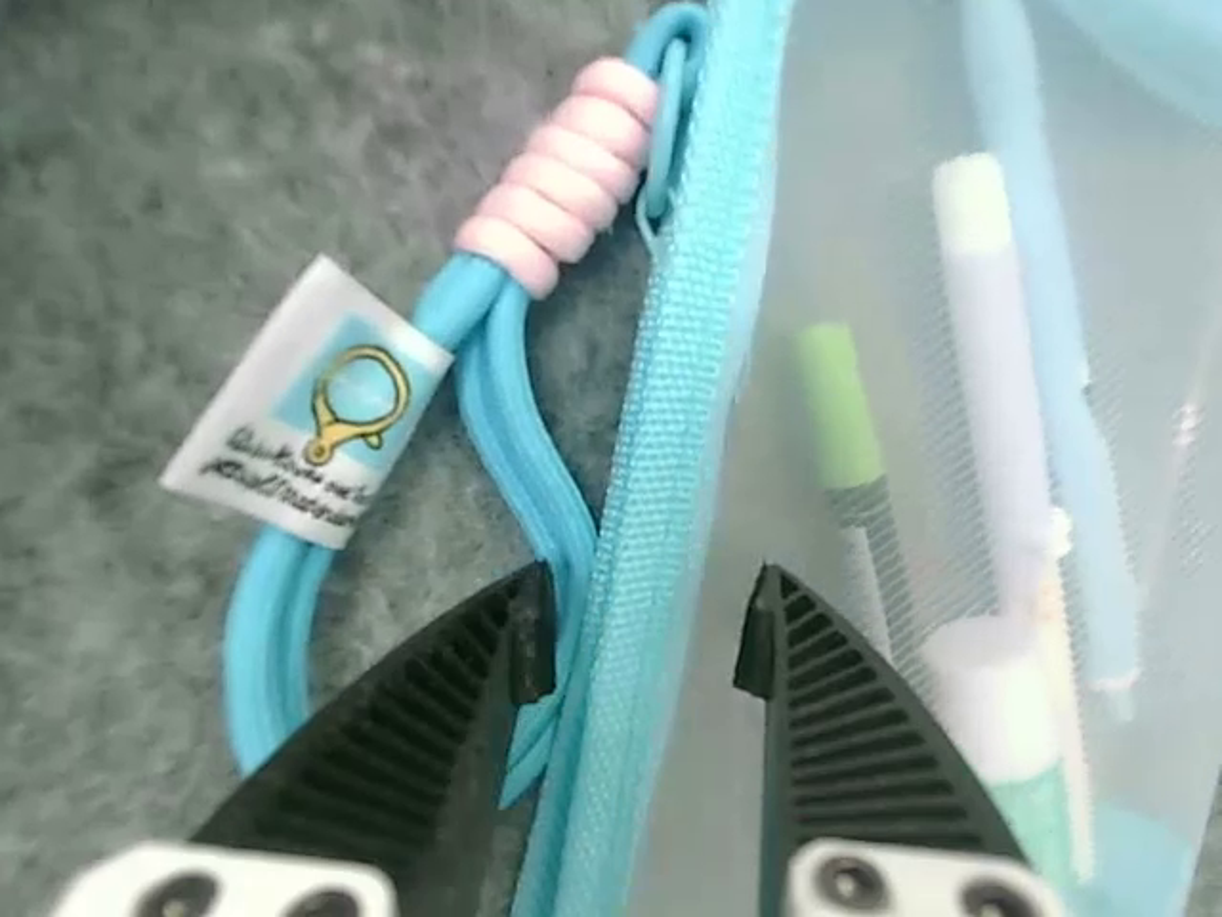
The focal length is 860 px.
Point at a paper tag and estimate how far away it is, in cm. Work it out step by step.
Position in the image: (312, 419)
Opposite edges: (250, 514), (387, 307)
Apparent size = sqrt((387 - 250)^2 + (514 - 307)^2) = 248 px
Actual size ≈ 3.1 cm
Depth = focal length * actual size / apparent size = 860 * 3.1 / 248 = 10.8 cm
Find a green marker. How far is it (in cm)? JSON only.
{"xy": [850, 472], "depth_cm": 14.8}
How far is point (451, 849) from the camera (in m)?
0.085
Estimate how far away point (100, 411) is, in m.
0.110
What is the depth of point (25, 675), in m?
0.111
